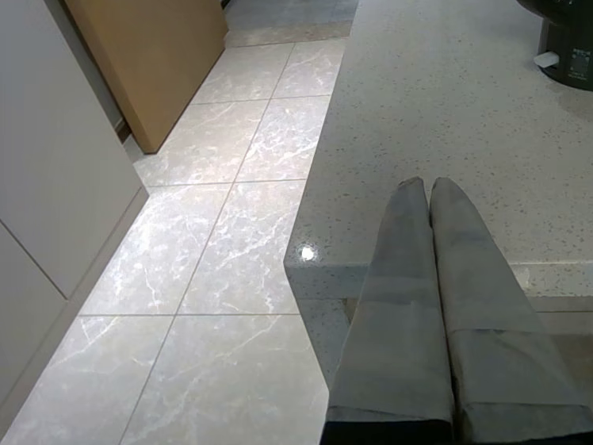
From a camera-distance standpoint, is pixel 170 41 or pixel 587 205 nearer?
pixel 587 205

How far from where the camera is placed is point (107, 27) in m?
2.080

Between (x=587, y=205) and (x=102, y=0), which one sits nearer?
(x=587, y=205)

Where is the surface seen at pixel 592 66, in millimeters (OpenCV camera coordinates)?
(301, -160, 482)

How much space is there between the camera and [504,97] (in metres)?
0.508

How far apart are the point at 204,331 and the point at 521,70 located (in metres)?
1.254

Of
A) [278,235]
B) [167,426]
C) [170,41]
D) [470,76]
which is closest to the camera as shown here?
[470,76]

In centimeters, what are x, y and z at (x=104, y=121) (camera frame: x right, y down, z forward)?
(-65.3, -34.9, 190.0)

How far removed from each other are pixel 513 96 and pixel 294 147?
5.586ft

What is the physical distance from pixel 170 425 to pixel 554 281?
1235 mm

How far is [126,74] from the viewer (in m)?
2.197

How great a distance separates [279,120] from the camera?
2.361 meters

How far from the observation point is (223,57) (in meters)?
2.931

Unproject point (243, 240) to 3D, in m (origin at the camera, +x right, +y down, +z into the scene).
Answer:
(-0.175, 0.064, 1.840)

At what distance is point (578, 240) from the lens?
36.5 centimetres

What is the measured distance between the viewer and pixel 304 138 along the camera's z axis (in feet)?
7.275

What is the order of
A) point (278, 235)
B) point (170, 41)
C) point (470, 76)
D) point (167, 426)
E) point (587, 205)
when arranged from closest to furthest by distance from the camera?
point (587, 205) → point (470, 76) → point (167, 426) → point (278, 235) → point (170, 41)

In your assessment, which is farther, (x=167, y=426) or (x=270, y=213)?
(x=270, y=213)

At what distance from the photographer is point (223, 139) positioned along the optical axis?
2.335 metres

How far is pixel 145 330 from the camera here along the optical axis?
1.623m

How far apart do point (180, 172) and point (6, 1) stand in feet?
2.762

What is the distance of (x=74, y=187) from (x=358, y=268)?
1525 millimetres

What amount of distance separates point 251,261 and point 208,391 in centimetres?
47.3
